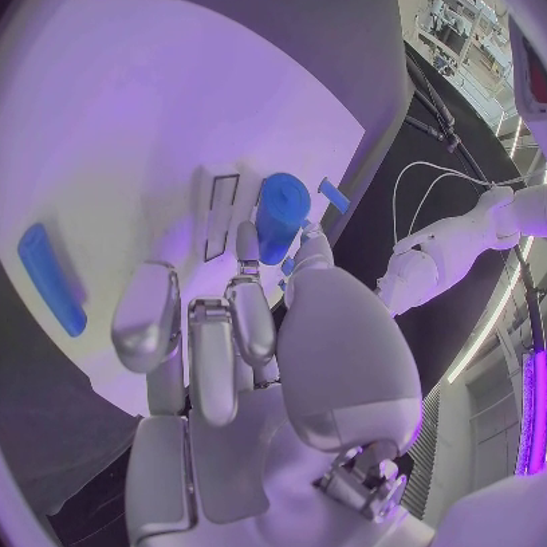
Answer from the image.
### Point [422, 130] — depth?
42.3 centimetres

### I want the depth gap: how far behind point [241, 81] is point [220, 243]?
5.4 centimetres

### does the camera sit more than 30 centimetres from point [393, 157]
Yes

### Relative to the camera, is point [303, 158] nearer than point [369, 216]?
Yes

